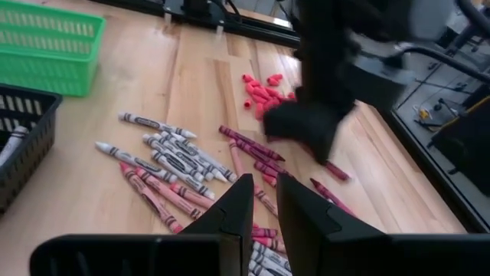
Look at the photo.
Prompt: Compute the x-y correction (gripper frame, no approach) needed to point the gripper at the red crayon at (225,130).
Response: 3.5 cm to the left and 4.4 cm down

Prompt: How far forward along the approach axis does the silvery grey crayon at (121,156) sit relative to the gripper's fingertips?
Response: 12.7 cm

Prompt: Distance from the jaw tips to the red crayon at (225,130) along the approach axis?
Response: 20.2 cm

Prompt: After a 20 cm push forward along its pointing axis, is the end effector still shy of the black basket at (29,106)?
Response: No

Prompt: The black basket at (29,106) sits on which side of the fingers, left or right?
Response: Left

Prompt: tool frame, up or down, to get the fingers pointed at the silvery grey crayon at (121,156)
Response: Down

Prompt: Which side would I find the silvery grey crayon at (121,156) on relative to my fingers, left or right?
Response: Left

